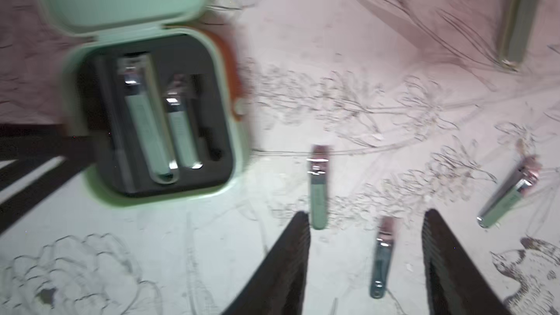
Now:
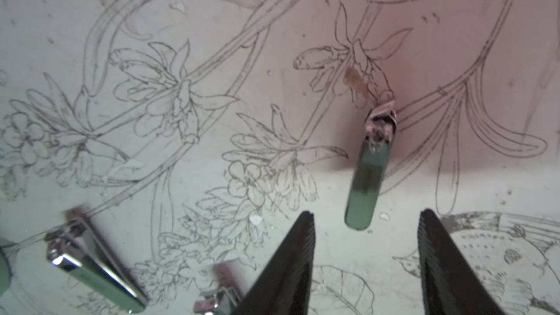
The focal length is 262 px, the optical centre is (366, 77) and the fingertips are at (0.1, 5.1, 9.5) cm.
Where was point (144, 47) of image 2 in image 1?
[426, 82]
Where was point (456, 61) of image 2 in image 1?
out of view
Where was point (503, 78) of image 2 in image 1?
out of view
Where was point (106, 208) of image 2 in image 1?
[342, 154]
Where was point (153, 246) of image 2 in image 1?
[355, 189]
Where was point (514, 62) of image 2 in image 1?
out of view
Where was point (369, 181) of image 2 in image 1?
[509, 202]
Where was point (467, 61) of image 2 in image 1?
out of view
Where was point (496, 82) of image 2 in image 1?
out of view
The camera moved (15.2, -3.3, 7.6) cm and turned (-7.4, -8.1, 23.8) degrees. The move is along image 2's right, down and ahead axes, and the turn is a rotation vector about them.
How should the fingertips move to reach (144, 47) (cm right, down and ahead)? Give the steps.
Match in image 1: (426, 82)
Lens distortion: small
Corrected for the turn = (426, 82) rotated by (7.4, 8.1, -23.8) degrees = (456, 14)
Disparity in x = 456 - 144 = 312 px
Pixels from centre = 456 - 366 = 90 px
Depth = (focal length * move right - pixels from centre * move ahead) / disparity = (262 * 15.2 - 90 * 7.6) / 312 = (3982.4 - 684) / 312 = 3298.4 / 312 = 10.6 cm
Right of the camera = (x - centre x) * depth / focal length = (144 - 366) * 10.6 / 262 = -9.0 cm
Down from the camera = (y - centre y) * depth / focal length = (47 - 77) * 10.6 / 262 = -1.2 cm
Offset = (right, down, depth) - fingertips = (-9.0, -1.2, 10.6) - (0.1, 5.1, 9.5) = (-9.1, -6.3, 1.1) cm
Between the fingers? no
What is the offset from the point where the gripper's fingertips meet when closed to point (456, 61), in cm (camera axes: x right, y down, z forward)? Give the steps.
Match in image 1: out of view, so can't triangulate
Depth ~ 10.1 cm
Right of the camera = (x - centre x) * depth / focal length = (456 - 366) * 10.1 / 262 = 3.5 cm
Down from the camera = (y - centre y) * depth / focal length = (61 - 77) * 10.1 / 262 = -0.6 cm
Offset = (right, down, depth) - fingertips = (3.5, -0.6, 10.1) - (0.1, 5.1, 9.5) = (3.4, -5.7, 0.6) cm
Between the fingers? no
